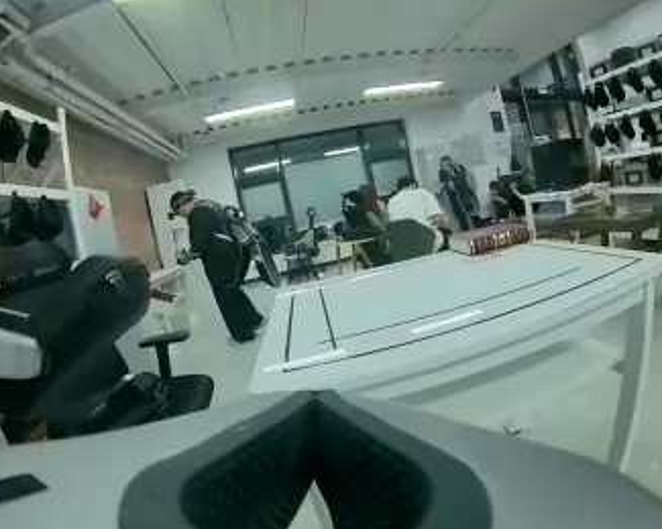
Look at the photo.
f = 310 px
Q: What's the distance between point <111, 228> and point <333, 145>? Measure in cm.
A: 326.4
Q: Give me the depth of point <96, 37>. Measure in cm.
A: 174.4
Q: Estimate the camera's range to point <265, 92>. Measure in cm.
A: 366.8
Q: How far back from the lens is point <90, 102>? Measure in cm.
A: 213.4
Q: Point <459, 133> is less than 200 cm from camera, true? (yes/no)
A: no
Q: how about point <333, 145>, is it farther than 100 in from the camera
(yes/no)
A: yes
